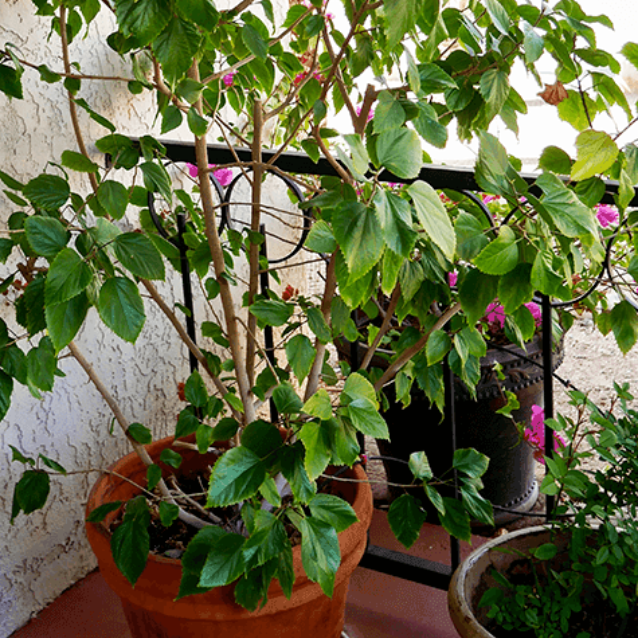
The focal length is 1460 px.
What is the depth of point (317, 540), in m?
1.703
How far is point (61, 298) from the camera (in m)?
1.670
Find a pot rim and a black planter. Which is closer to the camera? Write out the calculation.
Pot rim: at (176, 563), depth ≈ 195.3 cm
Black planter: at (477, 430), depth ≈ 273.8 cm
Compare the depths: 195.3 < 273.8
Answer: pot rim
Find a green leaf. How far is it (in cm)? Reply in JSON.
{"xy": [132, 540], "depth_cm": 190.2}
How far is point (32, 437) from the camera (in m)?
2.321
